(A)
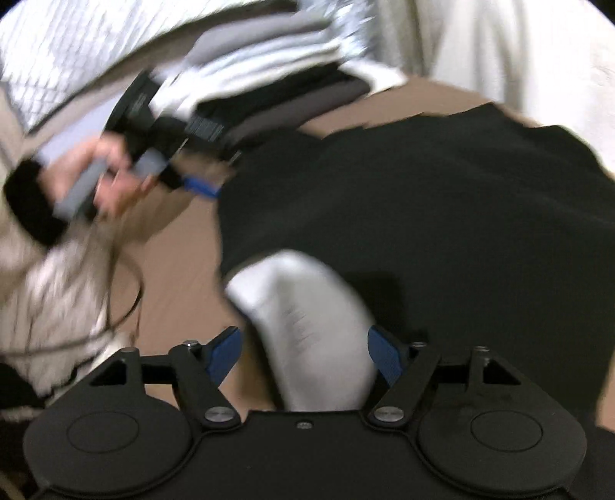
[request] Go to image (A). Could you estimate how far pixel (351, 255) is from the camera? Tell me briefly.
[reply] Maybe 23.7 cm.
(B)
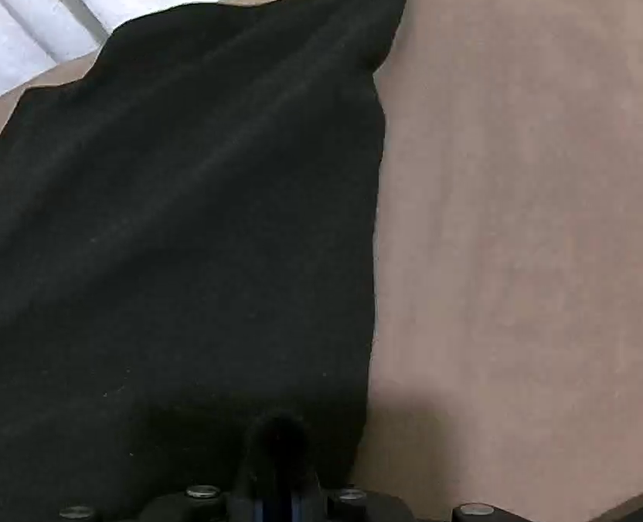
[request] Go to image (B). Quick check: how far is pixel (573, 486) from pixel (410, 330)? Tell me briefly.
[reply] Best guess: 7.8 cm.
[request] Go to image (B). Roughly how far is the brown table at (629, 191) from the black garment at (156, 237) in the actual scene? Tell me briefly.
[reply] ~20.0 cm
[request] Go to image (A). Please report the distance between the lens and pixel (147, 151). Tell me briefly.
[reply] Somewhere near 26.8 cm.
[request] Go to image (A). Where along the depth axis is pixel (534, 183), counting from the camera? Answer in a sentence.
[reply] I'd estimate 23.0 cm.
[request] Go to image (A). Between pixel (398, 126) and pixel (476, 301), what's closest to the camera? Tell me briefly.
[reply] Closer: pixel (476, 301)
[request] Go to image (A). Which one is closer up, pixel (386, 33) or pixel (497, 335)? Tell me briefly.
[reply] Pixel (497, 335), I think.
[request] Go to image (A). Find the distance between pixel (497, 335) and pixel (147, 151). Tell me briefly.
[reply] Roughly 37.1 cm.
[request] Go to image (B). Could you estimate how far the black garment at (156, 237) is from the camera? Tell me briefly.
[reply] Roughly 25.5 cm.
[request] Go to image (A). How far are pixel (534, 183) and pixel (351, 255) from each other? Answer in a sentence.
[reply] The distance is about 23.3 cm.
